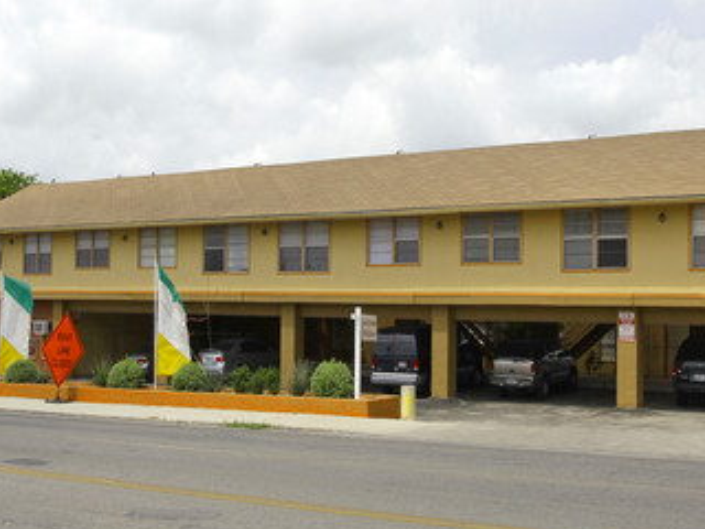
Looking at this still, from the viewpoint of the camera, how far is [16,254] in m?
40.7

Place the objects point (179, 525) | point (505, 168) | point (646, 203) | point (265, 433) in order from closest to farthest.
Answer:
point (179, 525), point (265, 433), point (646, 203), point (505, 168)

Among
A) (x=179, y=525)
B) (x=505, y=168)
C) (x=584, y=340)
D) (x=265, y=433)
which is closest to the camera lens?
(x=179, y=525)

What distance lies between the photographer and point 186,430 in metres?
21.5

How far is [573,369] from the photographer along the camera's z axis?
32532 mm

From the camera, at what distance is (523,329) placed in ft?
139

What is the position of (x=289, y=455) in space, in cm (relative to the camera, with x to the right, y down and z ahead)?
(-101, 308, 1689)

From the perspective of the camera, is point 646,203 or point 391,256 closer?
point 646,203

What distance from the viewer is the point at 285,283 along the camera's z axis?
32.9m

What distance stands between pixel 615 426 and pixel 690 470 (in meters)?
7.20

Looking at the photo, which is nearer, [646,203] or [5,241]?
[646,203]

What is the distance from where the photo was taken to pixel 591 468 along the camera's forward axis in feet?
50.6

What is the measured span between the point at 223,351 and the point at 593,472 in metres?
21.9

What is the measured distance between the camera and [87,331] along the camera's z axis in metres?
41.1

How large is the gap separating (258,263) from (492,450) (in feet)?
54.0

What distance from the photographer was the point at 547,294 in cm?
2733

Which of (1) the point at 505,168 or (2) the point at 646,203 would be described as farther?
(1) the point at 505,168

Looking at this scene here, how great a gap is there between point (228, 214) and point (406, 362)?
7.96 meters

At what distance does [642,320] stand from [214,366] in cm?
1426

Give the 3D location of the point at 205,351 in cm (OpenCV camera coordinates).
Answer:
(-486, 289, 3481)

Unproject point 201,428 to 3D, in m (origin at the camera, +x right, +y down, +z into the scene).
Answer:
(-3.18, 3.47, 22.16)

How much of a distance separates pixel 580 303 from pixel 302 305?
9684 mm

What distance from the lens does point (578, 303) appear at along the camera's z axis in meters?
26.7
